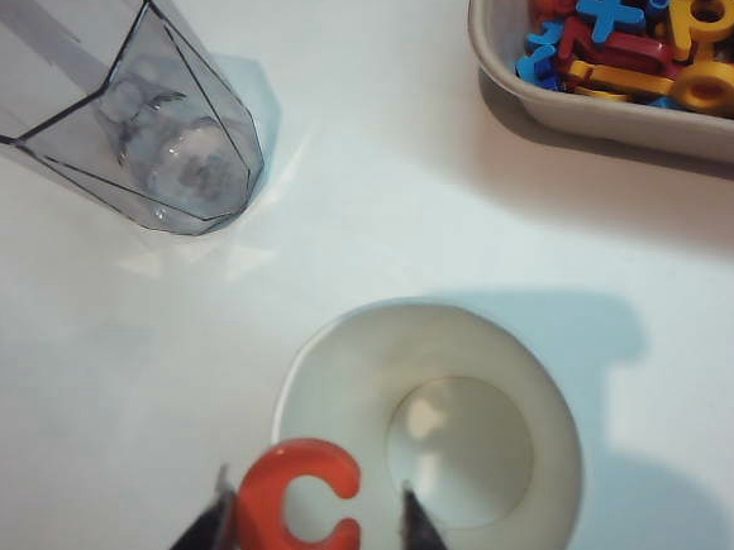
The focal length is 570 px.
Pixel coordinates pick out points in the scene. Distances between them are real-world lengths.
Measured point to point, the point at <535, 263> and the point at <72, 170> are 16.8 cm apart.
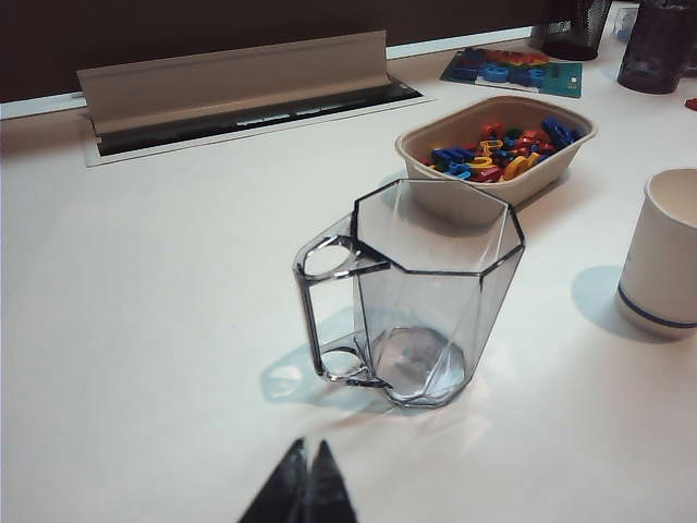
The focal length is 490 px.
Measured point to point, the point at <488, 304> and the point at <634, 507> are 11.8 cm apart.
